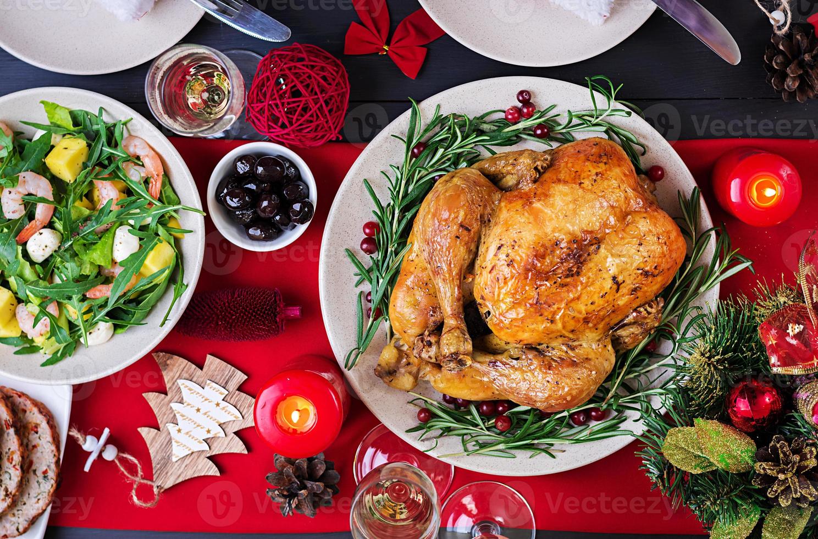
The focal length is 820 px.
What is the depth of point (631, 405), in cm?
63.3
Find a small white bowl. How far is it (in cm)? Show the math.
Pixel: (238, 229)
Edges: (237, 245), (276, 144)
Span in pixels = √((276 − 237)² + (245 − 144)²) = 108 px
Physical span ≈ 8.3 cm
Distance = focal length × physical span ÷ span in pixels = 820 × 8.3 ÷ 108 = 63.0 cm
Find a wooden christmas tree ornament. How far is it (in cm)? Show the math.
Pixel: (194, 419)
Edges: (157, 494), (217, 358)
Span in pixels = √((217 − 157)² + (494 − 358)²) = 149 px
Physical span ≈ 12.3 cm
Distance = focal length × physical span ÷ span in pixels = 820 × 12.3 ÷ 149 = 67.7 cm
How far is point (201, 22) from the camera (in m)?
0.66
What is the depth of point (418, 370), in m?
0.62
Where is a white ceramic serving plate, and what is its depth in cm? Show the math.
Pixel: (351, 237)
Edges: (387, 424), (544, 80)
Span in pixels = √((544 − 387)² + (424 − 80)²) = 378 px
Physical span ≈ 29.3 cm
Distance = focal length × physical span ÷ span in pixels = 820 × 29.3 ÷ 378 = 63.6 cm
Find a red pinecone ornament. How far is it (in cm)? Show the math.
Pixel: (236, 314)
Edges: (179, 320), (300, 309)
Span in pixels = √((300 − 179)² + (320 − 309)²) = 121 px
Physical span ≈ 9.7 cm
Distance = focal length × physical span ÷ span in pixels = 820 × 9.7 ÷ 121 = 65.7 cm
